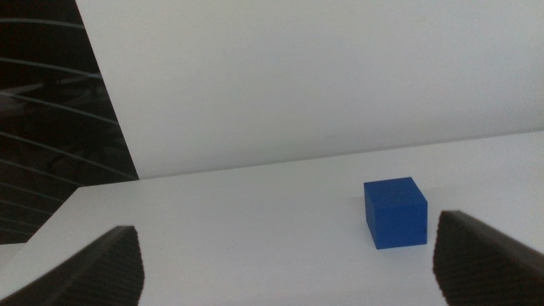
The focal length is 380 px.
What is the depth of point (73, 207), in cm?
56.8
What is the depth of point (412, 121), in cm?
61.7
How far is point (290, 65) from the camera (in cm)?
57.9
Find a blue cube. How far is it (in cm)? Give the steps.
Pixel: (395, 202)
Endpoints: (393, 180), (400, 245)
Size in the image = √((400 − 393)² + (245 − 180)²) = 65 px
Real size ≈ 6.6 cm
Depth = focal length × real size ÷ size in the image = 380 × 6.6 ÷ 65 = 38.6 cm
